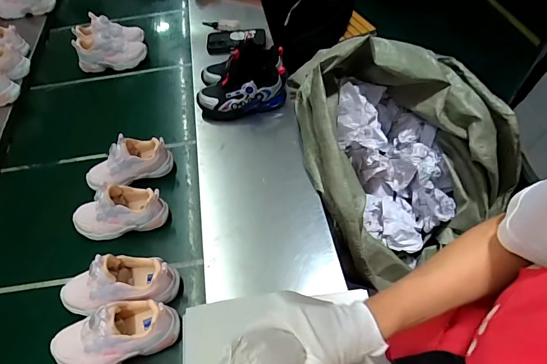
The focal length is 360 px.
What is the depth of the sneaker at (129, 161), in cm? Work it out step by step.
Edge pixels: (85, 174), (172, 154)
Real size across the view: about 19.4 cm
Apparent size = sqrt((172 - 85)^2 + (174 - 154)^2) = 89 px
Depth = focal length * real size / apparent size = 360 * 19.4 / 89 = 78.5 cm
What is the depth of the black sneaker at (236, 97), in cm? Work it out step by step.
Edge pixels: (197, 104), (284, 83)
Real size across the view: about 21.4 cm
Apparent size = sqrt((284 - 197)^2 + (104 - 83)^2) = 89 px
Depth = focal length * real size / apparent size = 360 * 21.4 / 89 = 86.6 cm
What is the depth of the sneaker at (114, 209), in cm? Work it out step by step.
Edge pixels: (73, 224), (167, 203)
Real size across the view: about 19.2 cm
Apparent size = sqrt((167 - 73)^2 + (224 - 203)^2) = 96 px
Depth = focal length * real size / apparent size = 360 * 19.2 / 96 = 72.0 cm
